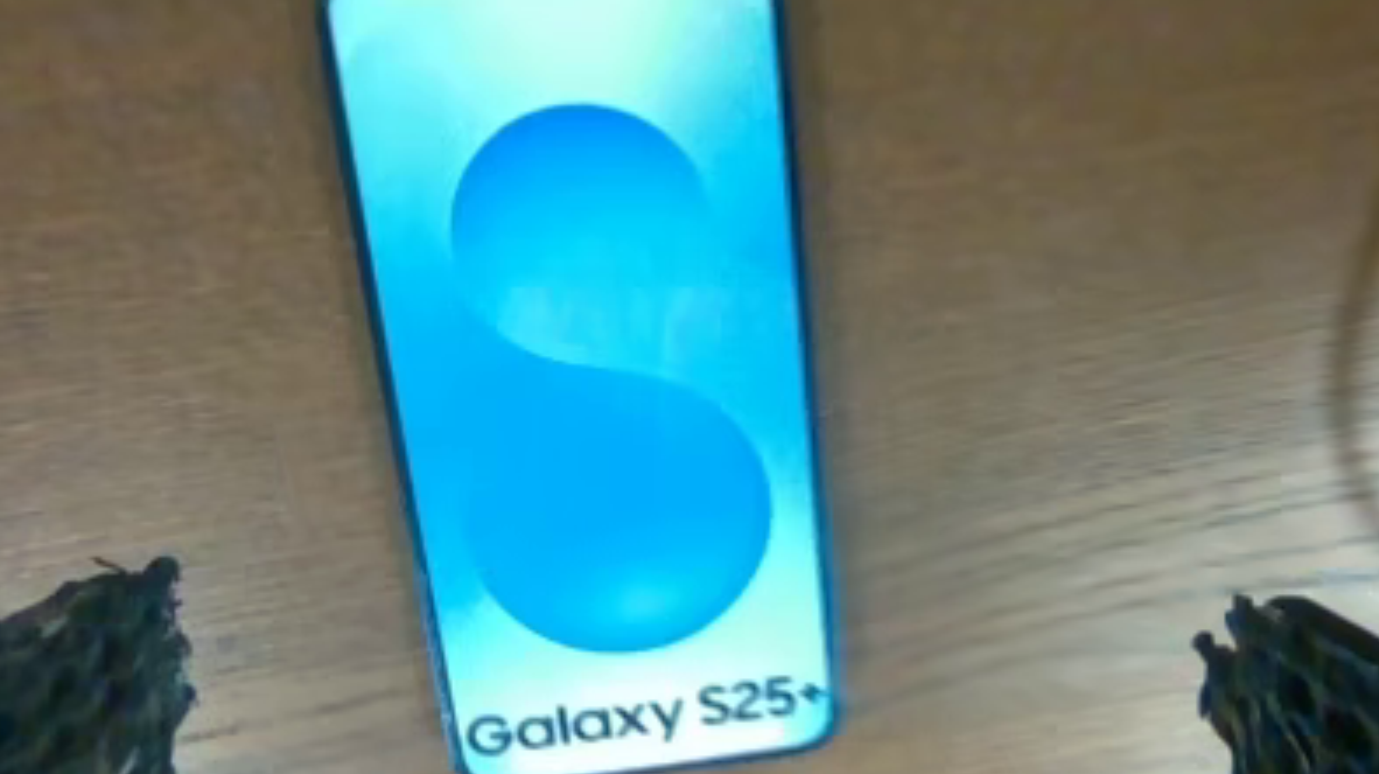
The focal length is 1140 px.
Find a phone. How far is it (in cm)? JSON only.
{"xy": [561, 99], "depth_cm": 19.2}
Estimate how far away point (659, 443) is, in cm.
20.8
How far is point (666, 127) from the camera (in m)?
0.20
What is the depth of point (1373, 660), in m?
0.08
